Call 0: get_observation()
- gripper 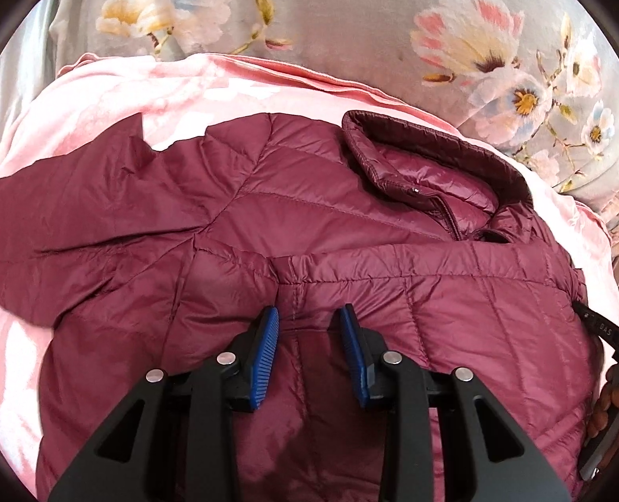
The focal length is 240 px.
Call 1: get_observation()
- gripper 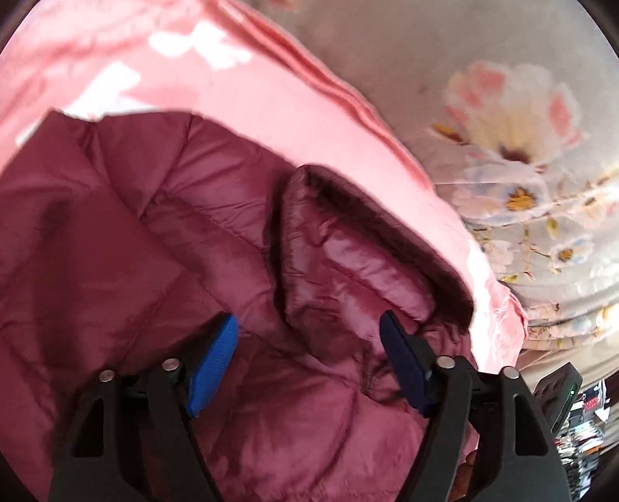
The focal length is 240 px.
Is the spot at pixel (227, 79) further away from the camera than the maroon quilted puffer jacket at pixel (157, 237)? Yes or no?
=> Yes.
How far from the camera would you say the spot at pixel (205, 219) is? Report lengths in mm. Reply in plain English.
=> From where the picture was taken, the spot at pixel (205, 219) is about 114 mm away.
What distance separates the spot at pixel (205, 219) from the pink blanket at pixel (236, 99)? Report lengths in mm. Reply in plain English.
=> In the real scene, the spot at pixel (205, 219) and the pink blanket at pixel (236, 99) are separated by 127 mm, point to point.
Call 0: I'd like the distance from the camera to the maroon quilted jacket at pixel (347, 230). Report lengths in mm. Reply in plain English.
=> The distance between the lens and the maroon quilted jacket at pixel (347, 230) is 145 mm.
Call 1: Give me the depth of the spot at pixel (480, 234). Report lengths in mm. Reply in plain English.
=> The estimated depth of the spot at pixel (480, 234) from the camera is 446 mm.
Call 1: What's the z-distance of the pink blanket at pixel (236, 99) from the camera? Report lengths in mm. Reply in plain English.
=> The distance from the camera to the pink blanket at pixel (236, 99) comes out to 171 mm.
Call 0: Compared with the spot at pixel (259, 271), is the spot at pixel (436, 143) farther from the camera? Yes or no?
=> Yes.
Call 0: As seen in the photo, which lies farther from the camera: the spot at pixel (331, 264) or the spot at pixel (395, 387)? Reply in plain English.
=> Of the spot at pixel (331, 264) and the spot at pixel (395, 387), the one with the larger depth is the spot at pixel (331, 264).
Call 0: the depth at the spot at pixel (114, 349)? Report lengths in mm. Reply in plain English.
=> Along the camera's viewing axis, the spot at pixel (114, 349) is 76 mm out.
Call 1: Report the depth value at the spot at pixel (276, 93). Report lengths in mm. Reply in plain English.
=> The spot at pixel (276, 93) lies at roughly 202 mm from the camera.
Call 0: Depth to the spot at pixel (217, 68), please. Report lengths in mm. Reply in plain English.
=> The camera sees the spot at pixel (217, 68) at a depth of 296 mm.
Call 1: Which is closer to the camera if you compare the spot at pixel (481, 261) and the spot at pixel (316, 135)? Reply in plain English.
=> Checking the spot at pixel (481, 261) against the spot at pixel (316, 135), the one with less depth is the spot at pixel (316, 135).
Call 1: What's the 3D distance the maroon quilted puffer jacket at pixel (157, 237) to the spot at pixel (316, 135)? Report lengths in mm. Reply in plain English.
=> A string stretched from the maroon quilted puffer jacket at pixel (157, 237) to the spot at pixel (316, 135) would measure 177 mm.
